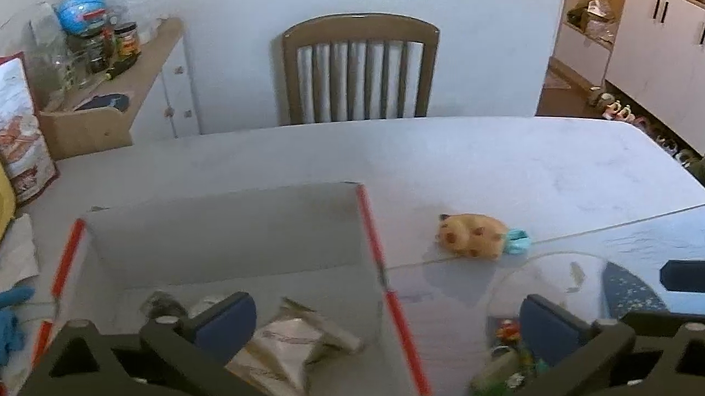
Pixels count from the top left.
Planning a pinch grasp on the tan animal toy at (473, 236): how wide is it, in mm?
45 mm
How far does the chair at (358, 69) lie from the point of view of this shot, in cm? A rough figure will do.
120 cm
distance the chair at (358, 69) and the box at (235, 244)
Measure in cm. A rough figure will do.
94 cm
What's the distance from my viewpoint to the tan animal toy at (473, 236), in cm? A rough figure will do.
42 cm
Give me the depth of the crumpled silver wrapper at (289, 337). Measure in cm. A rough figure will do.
31 cm
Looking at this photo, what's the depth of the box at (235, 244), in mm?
374 mm
